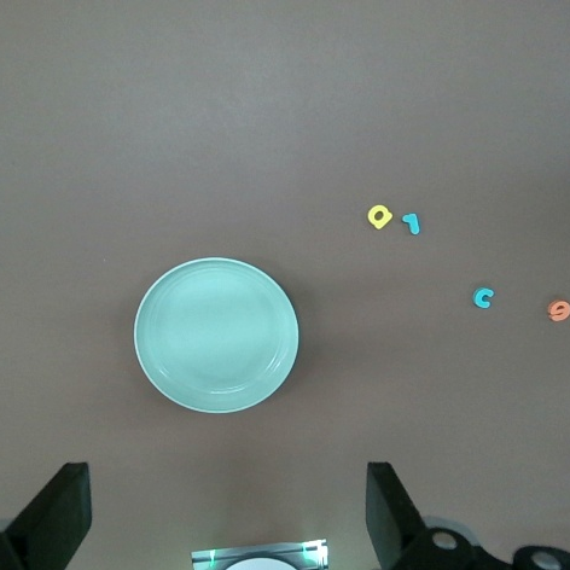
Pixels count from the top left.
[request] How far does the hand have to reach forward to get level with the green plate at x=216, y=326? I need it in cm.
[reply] 41.7
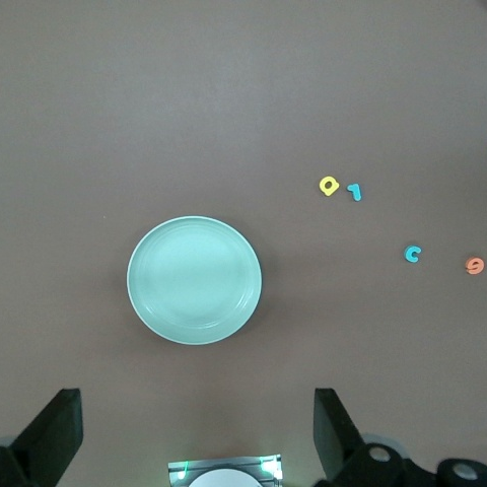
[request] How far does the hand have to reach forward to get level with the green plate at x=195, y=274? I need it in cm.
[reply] 43.4
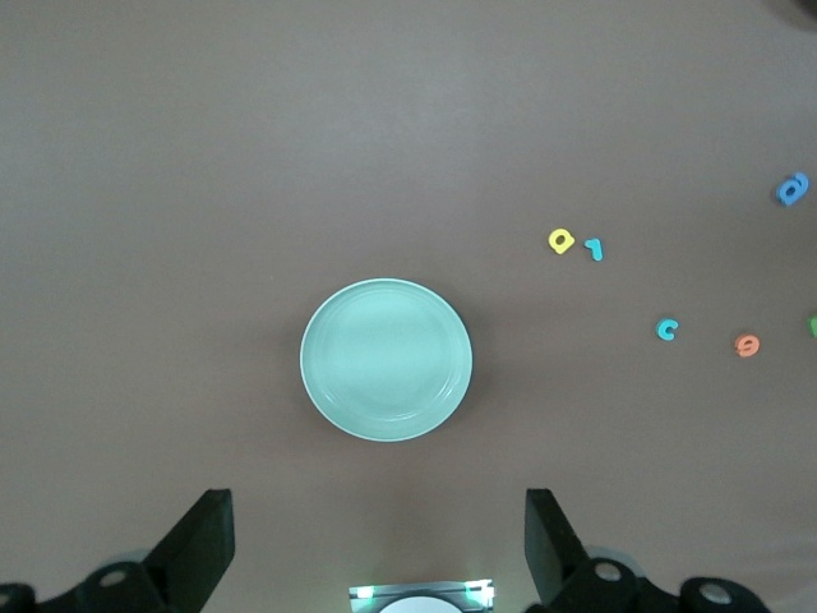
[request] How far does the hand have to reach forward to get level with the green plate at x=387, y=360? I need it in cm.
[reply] 42.4
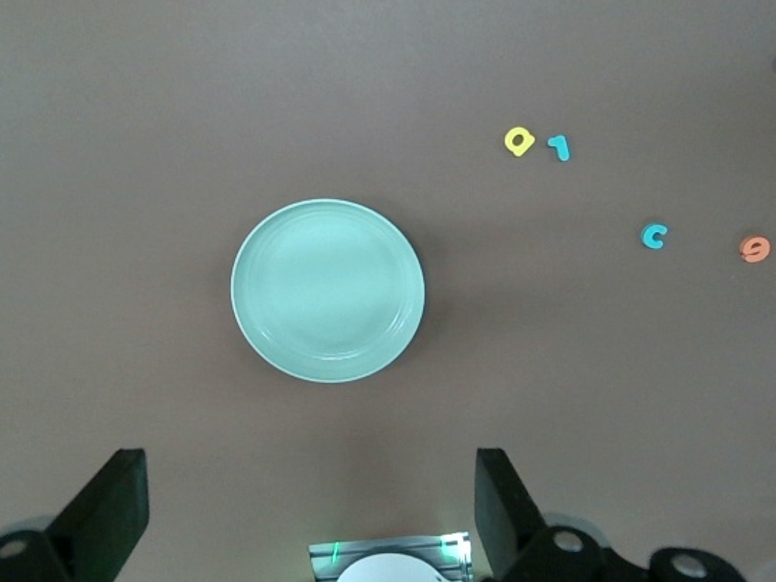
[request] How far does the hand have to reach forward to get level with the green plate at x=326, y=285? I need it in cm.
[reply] 42.0
